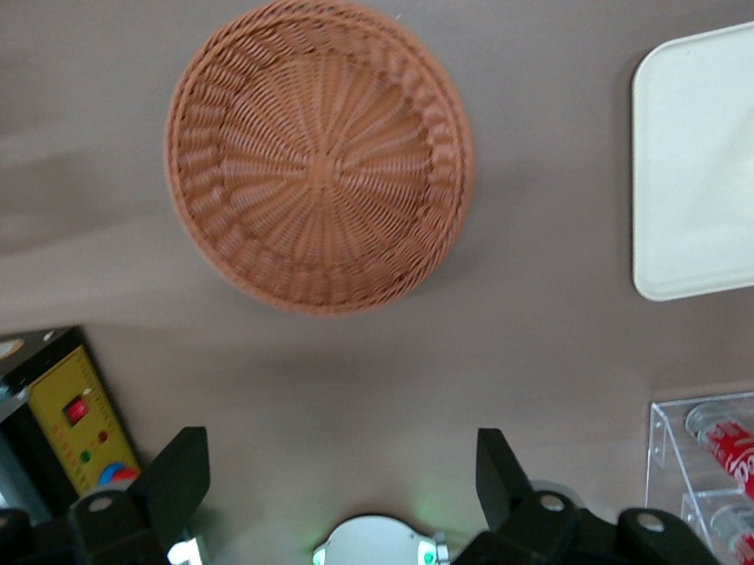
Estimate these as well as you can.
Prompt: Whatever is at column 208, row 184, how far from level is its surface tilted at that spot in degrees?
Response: 54

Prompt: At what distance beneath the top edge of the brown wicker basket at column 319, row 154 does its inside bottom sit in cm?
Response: 4.7

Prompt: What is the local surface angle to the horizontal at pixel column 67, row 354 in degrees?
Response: 89

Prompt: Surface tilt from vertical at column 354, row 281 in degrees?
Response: 38

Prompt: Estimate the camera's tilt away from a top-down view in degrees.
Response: 22

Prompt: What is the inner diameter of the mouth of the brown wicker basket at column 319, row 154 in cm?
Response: 27.4

